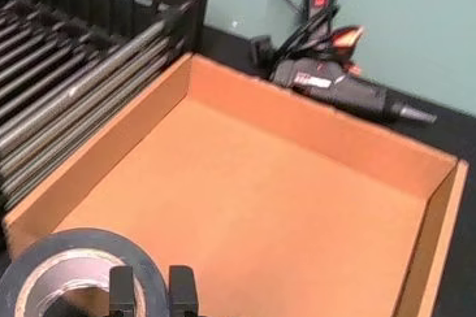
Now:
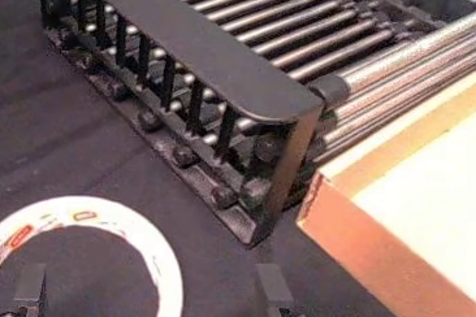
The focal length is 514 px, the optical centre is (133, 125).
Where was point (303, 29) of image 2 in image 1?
[22, 76]
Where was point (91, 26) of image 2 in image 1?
out of view
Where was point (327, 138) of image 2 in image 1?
[6, 189]
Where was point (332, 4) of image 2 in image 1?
[50, 45]
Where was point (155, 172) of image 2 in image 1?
out of view
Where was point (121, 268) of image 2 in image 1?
out of view
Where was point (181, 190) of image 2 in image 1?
out of view
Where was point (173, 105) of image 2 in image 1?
out of view
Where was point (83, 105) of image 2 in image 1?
out of view
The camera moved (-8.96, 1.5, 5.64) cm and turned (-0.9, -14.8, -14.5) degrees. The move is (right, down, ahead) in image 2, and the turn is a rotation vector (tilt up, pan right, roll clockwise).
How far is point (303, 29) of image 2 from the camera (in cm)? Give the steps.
Same point in image 1: (22, 76)
Lens distortion: small
With the camera's turn undone = (22, 76) rotated by (0.9, 14.8, 14.5) degrees = (171, 60)
Shift in x = 171 − 303 = -132 px
Pixels from centre = 171 − 133 = 38 px
Depth = (focal length × move right − pixels from centre × move ahead) ÷ shift = (514 × (-8.96) − 38 × 5.64) ÷ (-132) = (-4605.44 − 214.32) ÷ (-132) = -4819.76 ÷ (-132) = 36.5 cm
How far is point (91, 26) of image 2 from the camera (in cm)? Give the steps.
Same point in image 1: out of view, so can't triangulate
Depth ≈ 35.2 cm
